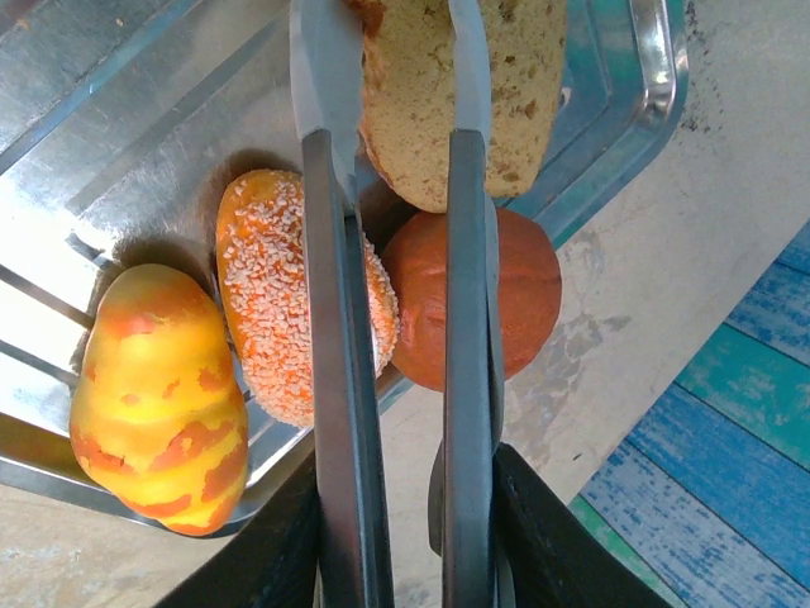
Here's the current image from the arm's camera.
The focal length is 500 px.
Operator: Which side of the frame should the arm head for if it wants to touch the yellow roll located at [158, 394]: right or left?
A) right B) left
Robot: B)
Operator: After mirroring the image top-to-bottom, which would appear higher, the yellow roll located at [158, 394] or the brown bun located at [525, 297]?
A) the brown bun B) the yellow roll
Robot: B)
Operator: If a hand at the photo's centre retreats from the yellow roll located at [158, 394], does it go right or left?
A) right B) left
Robot: A)
Operator: A curtain drawn across the picture starting from the left side would cover which first, the sprinkled roll located at [266, 291] or the tan bread located at [520, 77]?
A) the sprinkled roll B) the tan bread
Robot: A)
Operator: From this camera angle, which side of the sprinkled roll located at [266, 291] should you avoid searching to find the brown bun located at [525, 297]: right or left?
A) right B) left
Robot: B)
